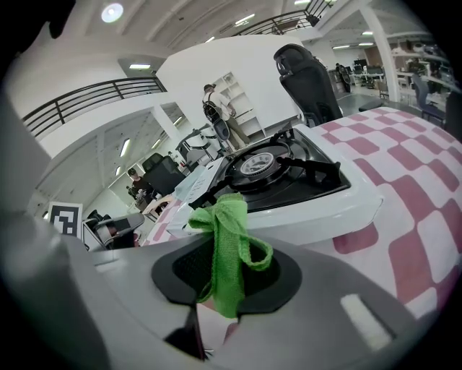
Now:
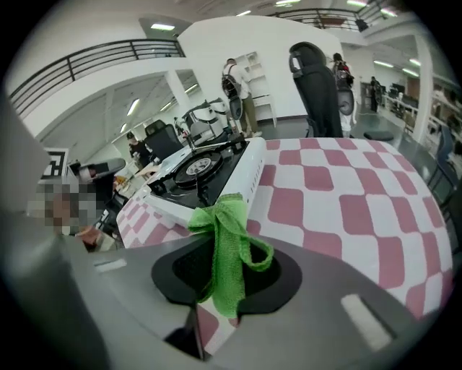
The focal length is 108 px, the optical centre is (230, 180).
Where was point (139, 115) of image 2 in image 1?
[132, 156]
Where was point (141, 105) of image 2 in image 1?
[132, 145]
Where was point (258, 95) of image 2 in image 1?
[241, 112]
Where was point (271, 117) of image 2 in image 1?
[259, 129]
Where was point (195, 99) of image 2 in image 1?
[183, 130]
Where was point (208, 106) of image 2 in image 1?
[199, 133]
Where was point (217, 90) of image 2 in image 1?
[202, 118]
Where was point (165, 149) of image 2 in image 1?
[168, 182]
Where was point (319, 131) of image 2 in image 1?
[319, 121]
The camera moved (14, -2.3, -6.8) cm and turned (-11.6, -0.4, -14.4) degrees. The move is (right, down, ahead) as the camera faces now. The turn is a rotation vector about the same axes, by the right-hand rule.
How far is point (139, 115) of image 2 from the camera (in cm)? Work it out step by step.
Same point in image 1: (132, 156)
Lens distortion: too large to triangulate
Estimated depth ≈ 412.6 cm
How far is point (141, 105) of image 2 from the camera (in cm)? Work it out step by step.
Same point in image 1: (132, 145)
Lens distortion: too large to triangulate
Estimated depth ≈ 326.1 cm
